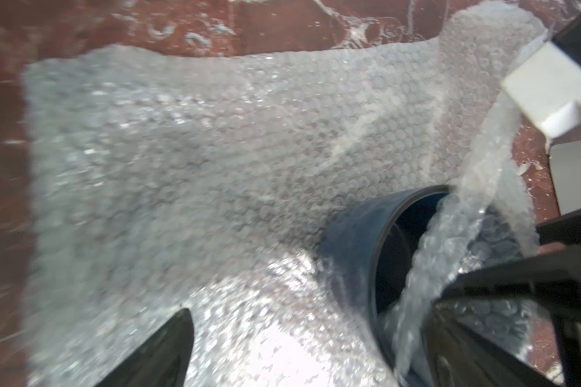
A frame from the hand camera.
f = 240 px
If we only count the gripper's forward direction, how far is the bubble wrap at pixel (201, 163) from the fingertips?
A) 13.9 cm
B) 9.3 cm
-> B) 9.3 cm
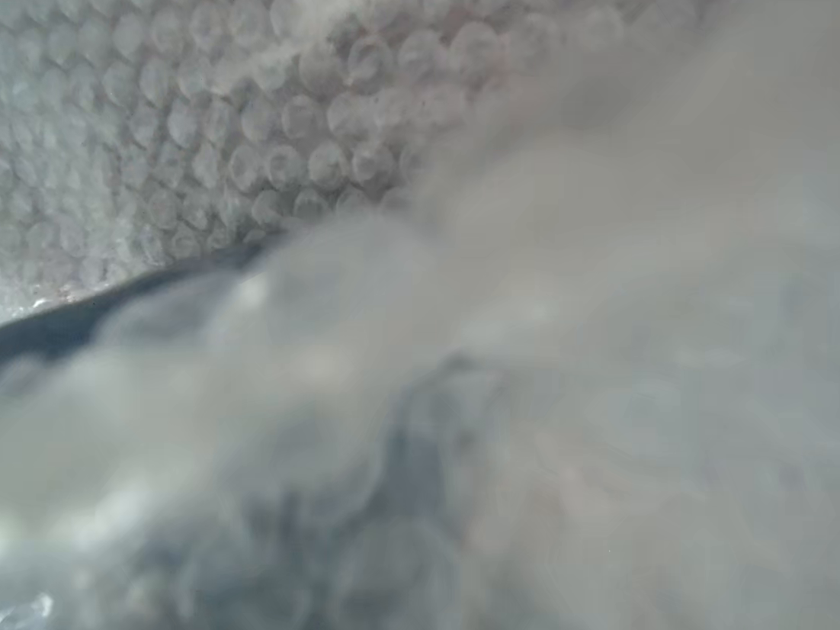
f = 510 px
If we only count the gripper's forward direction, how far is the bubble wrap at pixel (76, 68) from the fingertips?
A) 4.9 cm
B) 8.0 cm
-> B) 8.0 cm
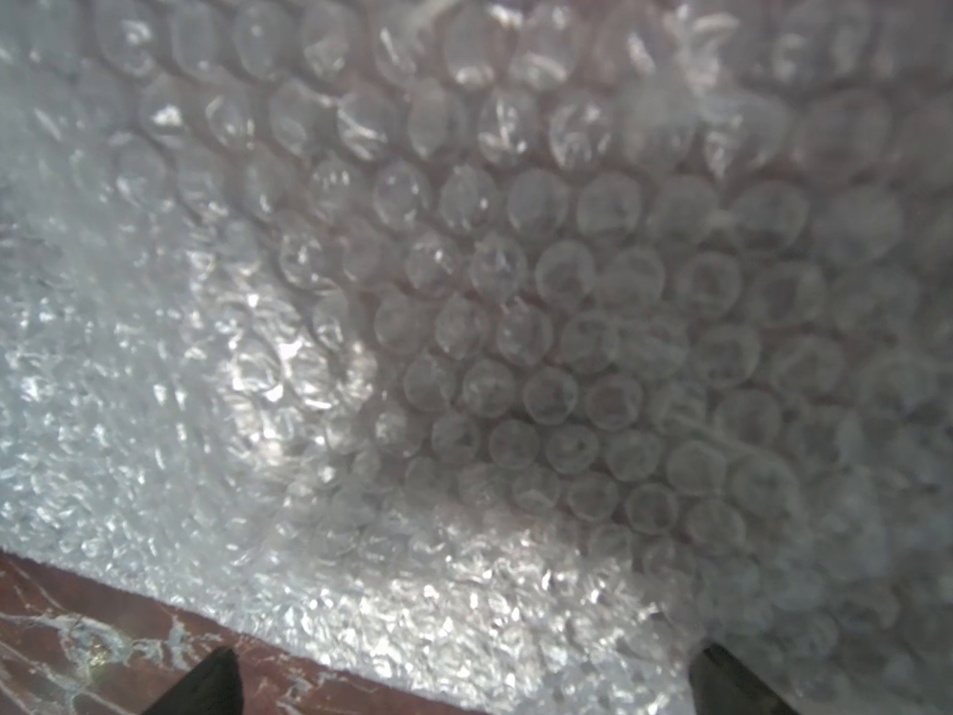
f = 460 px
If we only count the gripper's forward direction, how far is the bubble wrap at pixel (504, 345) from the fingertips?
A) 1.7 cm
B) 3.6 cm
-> A) 1.7 cm
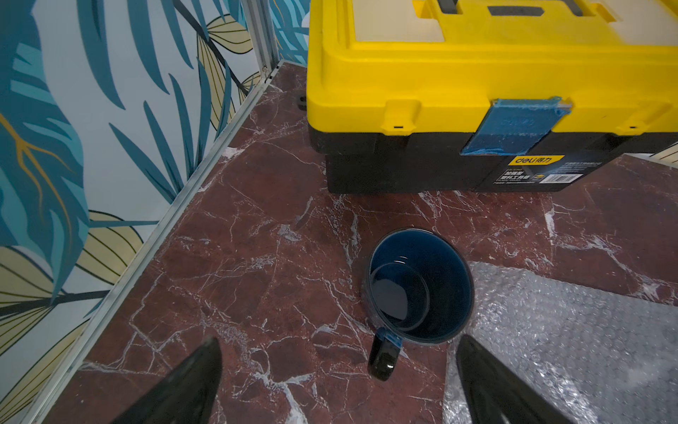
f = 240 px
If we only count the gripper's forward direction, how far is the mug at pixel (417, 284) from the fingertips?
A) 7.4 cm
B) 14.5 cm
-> B) 14.5 cm
